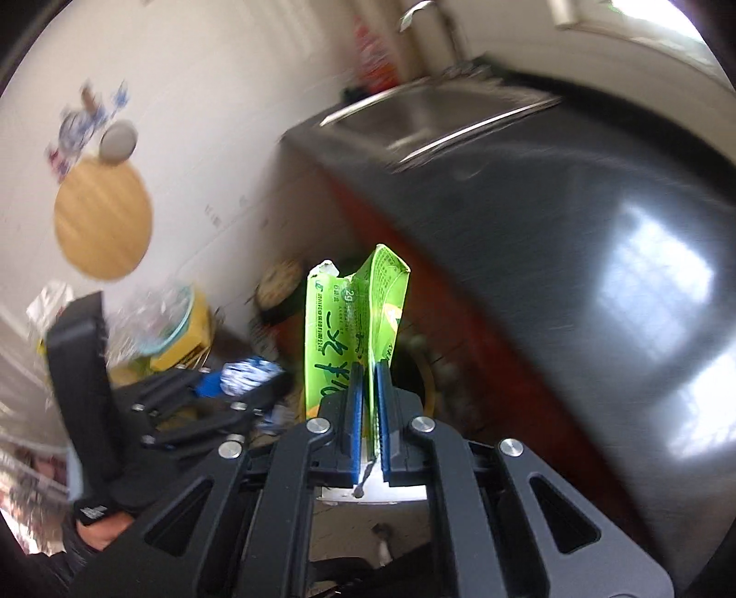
> Where in the image can you see a steel sink?
(437, 115)
> Locate the flattened green carton and estimate the distance from the camera (millimetres).
(354, 322), 141 millimeters
